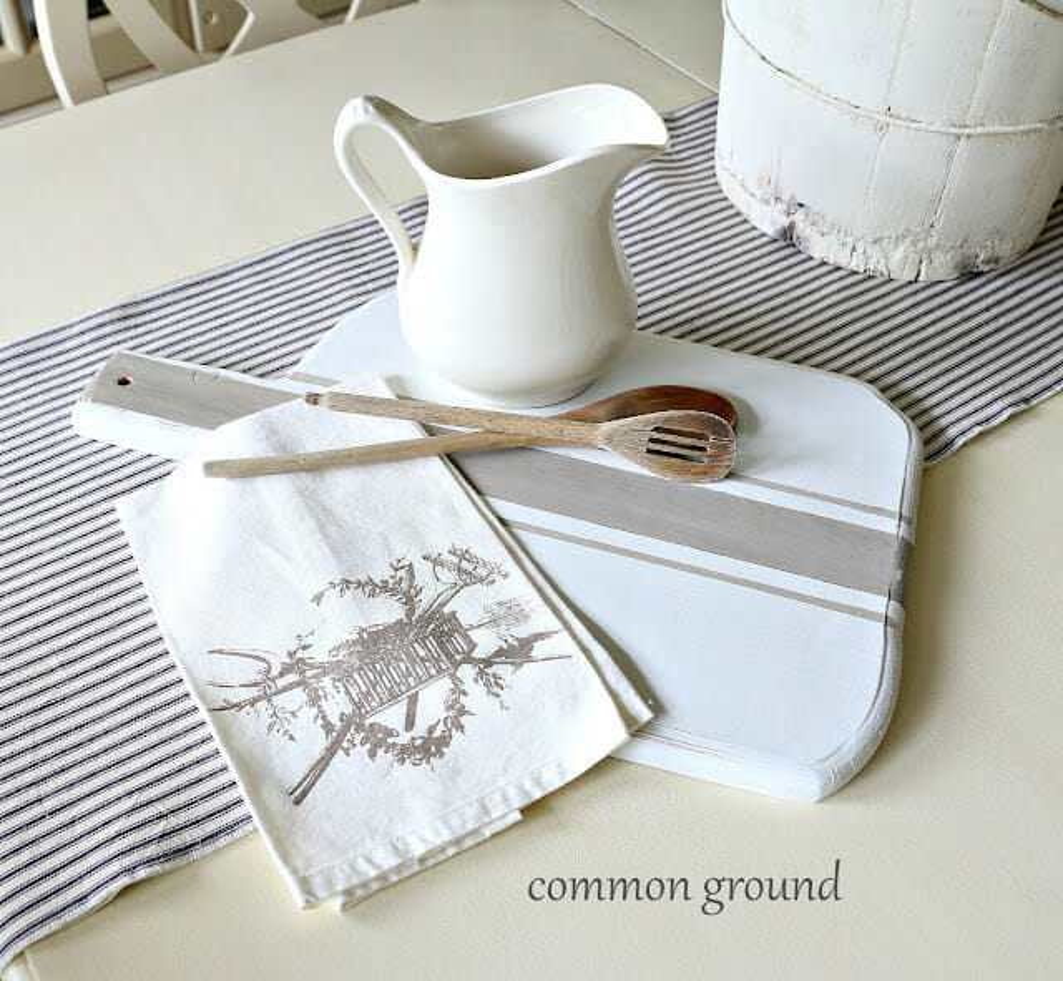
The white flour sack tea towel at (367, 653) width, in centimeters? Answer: 25.6cm or so.
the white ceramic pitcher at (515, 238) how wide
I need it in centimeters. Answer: About 17.0cm across.
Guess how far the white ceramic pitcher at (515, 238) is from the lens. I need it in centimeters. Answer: The camera is 102.3cm from the white ceramic pitcher at (515, 238).
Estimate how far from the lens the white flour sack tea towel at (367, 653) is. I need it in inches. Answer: Estimated at 38.5in.
